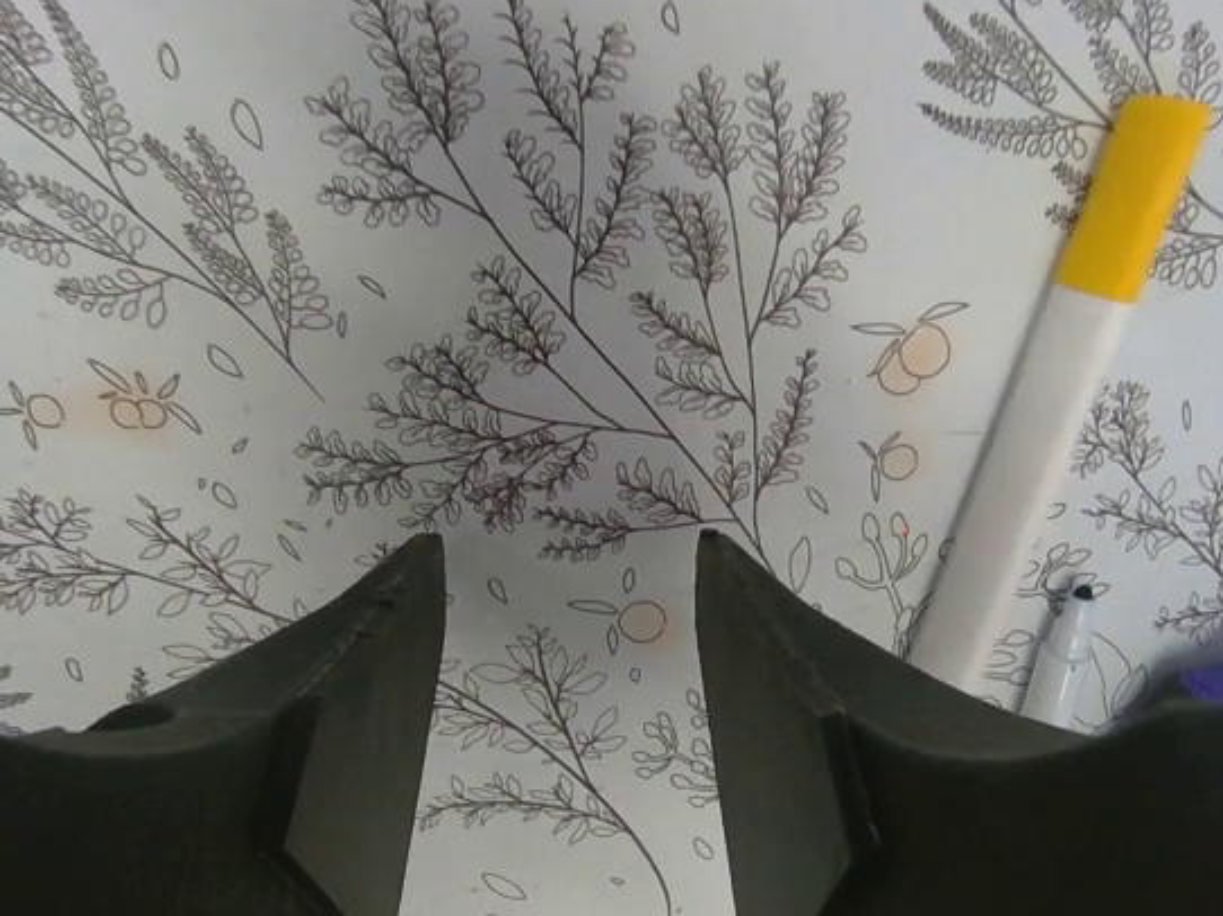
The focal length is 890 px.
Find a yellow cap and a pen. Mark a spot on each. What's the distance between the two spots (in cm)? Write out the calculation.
Yellow cap: pixel (1156, 136), depth ~ 13.5 cm
Pen: pixel (1061, 664), depth ~ 17.4 cm
Offset in the image plane ~ 9.1 cm
Depth offset = 17.4 - 13.5 = 3.9 cm
Distance = sqrt(offset in the image plane**2 + depth offset**2) = sqrt(9.1**2 + 3.9**2) = 9.9 cm
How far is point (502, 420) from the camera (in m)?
0.149
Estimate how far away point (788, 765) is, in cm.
8.3
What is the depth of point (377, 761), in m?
0.098
